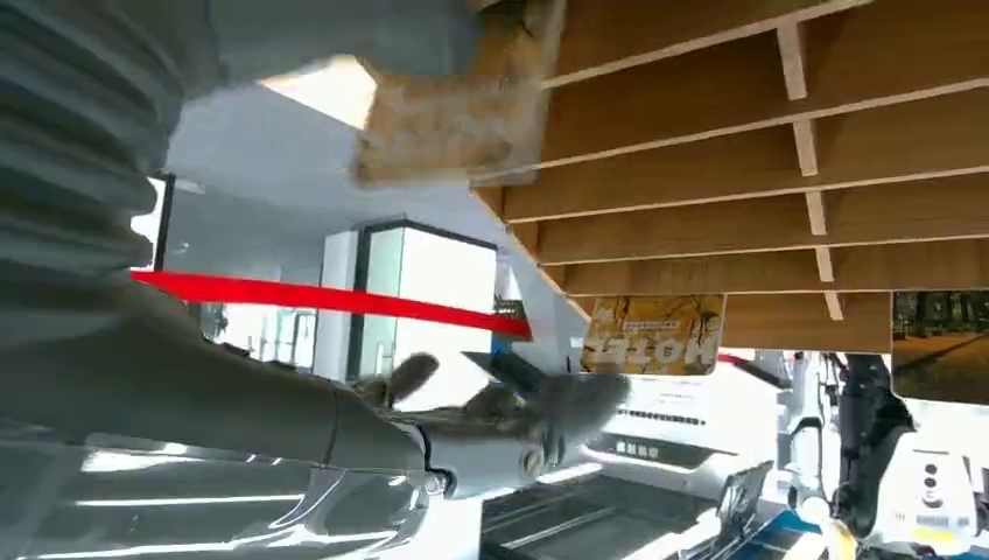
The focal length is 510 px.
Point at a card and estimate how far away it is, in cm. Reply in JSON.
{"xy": [651, 335], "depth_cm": 19.5}
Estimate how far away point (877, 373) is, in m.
1.66
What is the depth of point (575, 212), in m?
0.17
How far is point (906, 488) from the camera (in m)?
1.55
